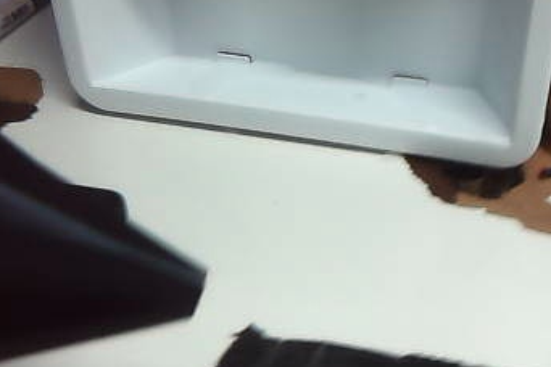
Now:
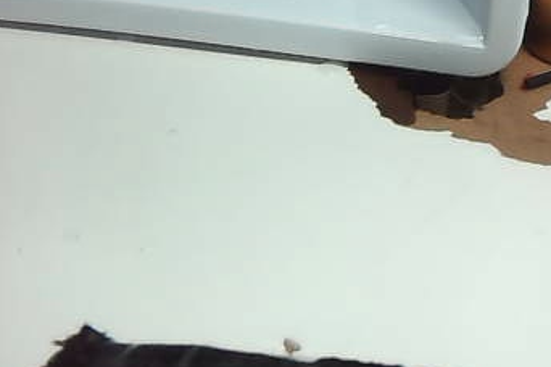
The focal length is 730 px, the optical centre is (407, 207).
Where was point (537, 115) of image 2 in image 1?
[550, 198]
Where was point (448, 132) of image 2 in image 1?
[482, 209]
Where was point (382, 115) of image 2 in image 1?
[432, 194]
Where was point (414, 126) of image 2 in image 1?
[456, 203]
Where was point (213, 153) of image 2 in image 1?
[306, 220]
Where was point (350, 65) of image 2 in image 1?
[406, 155]
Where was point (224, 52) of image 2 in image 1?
[308, 143]
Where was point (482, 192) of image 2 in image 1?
[508, 254]
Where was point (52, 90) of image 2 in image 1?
[180, 169]
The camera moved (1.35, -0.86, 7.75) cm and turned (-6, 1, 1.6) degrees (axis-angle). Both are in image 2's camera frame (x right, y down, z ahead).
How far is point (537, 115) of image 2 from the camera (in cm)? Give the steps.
Same point in image 1: (550, 198)
Lens distortion: small
Without the rotation = (550, 198) rotated by (6, -1, -1.6) degrees = (536, 117)
Disparity in y = 117 - 115 = 2 px, too small to triangulate
Depth by eye ≈ 26.5 cm
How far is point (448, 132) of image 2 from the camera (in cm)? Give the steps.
Same point in image 1: (482, 209)
Lens distortion: small
Without the rotation = (482, 209) rotated by (6, -1, -1.6) degrees = (468, 130)
Disparity in x = 468 - 448 = 20 px
Pixels from centre = 468 - 407 = 61 px
Depth = (focal length × move right - pixels from centre × move ahead) / disparity = (730 × 1.35 - 61 × 7.75) / 20 = (985.5 - 472.75) / 20 = 512.75 / 20 = 25.6 cm
